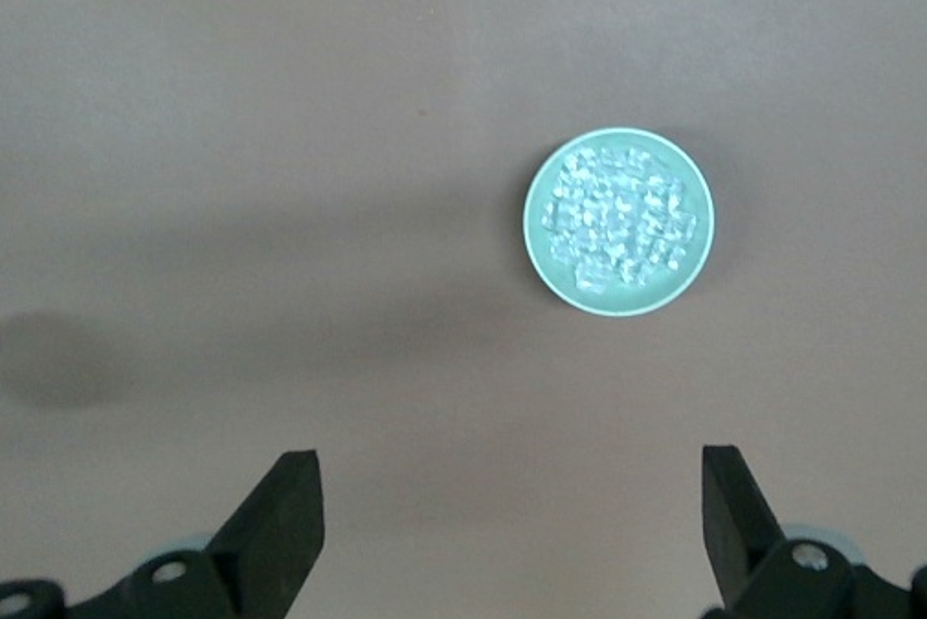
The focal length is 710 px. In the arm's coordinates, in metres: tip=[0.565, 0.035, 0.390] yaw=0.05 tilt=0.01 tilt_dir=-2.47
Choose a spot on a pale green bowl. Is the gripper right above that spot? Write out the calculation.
Pale green bowl: pixel (619, 221)
Where the gripper would land: (545, 225)
Offset right in the image ≈ 0.056 m
Offset up in the image ≈ 0.002 m
Image right, in the arm's axes = (cos(yaw), sin(yaw)) = (cos(0.05), sin(0.05)) = (0.999, 0.050)
Image up, in the arm's axes = (-sin(yaw), cos(yaw)) = (-0.050, 0.999)
Move = offset right × image right + offset up × image up = 0.056 × (0.999, 0.050) + 0.002 × (-0.050, 0.999) = (0.056, 0.005) m
Target = tip + move = (0.565, 0.035) + (0.056, 0.005) = (0.621, 0.040) m
Distance to move = √(0.056² + 0.005²) = 0.056 m
Lined up (within 0.02 m)? 0.056 ≥ 0.02, so no
